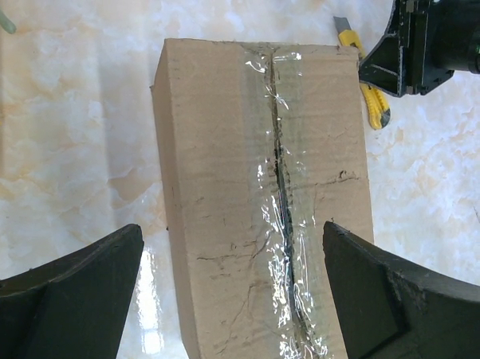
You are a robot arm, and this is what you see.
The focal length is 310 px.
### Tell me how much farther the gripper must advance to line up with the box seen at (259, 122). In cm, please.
11.5 centimetres

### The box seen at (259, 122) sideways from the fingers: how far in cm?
2.2 centimetres to the right

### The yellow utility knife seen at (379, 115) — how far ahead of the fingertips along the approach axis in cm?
24.7 centimetres

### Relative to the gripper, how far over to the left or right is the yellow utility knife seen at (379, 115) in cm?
18.8 centimetres to the right

